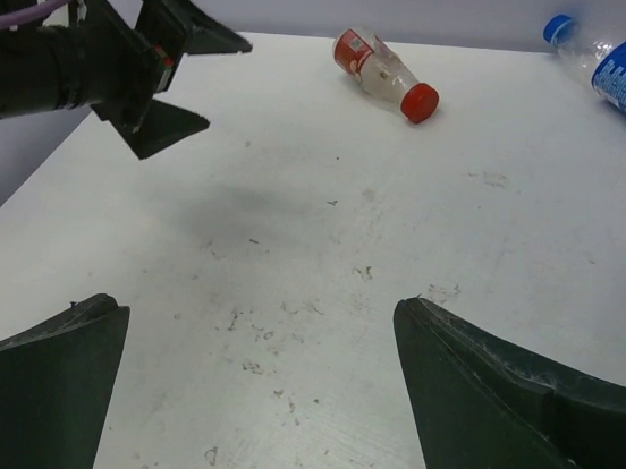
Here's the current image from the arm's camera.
Left of the end effector or right of it, where's the red cap?
Answer:
To bring the tool in line with the red cap, nudge it right.
